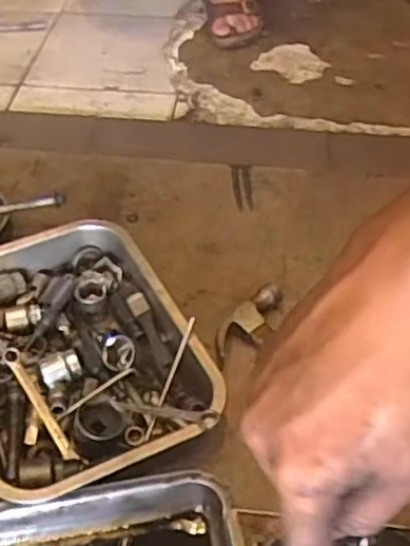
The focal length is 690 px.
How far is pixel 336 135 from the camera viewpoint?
1220mm

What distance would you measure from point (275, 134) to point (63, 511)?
824 millimetres

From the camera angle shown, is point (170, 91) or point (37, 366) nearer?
point (37, 366)

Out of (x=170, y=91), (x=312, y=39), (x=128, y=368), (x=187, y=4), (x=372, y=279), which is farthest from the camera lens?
(x=187, y=4)

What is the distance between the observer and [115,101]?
4.429ft

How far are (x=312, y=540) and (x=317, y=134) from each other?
1.077 meters

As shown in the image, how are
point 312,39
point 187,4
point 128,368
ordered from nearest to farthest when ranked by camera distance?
point 128,368 → point 312,39 → point 187,4

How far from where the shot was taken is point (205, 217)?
1.050 metres

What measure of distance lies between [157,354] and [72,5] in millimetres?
1187

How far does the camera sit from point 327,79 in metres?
1.386

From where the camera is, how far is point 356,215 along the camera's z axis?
1.080 m

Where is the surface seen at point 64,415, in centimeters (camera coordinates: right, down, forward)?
(-15.6, 15.9, 76.1)

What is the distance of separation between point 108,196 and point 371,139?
1.532 ft

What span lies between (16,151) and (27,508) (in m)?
0.716

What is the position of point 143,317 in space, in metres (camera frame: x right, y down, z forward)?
(-0.076, 0.055, 0.854)

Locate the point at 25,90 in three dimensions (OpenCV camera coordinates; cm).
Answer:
(-36.2, -36.9, 139.7)

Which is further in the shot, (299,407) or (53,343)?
(53,343)

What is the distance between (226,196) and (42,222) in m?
0.282

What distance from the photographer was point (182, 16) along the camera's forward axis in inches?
65.60

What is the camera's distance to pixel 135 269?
0.903 m

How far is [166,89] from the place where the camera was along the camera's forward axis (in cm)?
138.9

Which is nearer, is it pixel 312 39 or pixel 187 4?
pixel 312 39

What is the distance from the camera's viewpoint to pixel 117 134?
1289mm
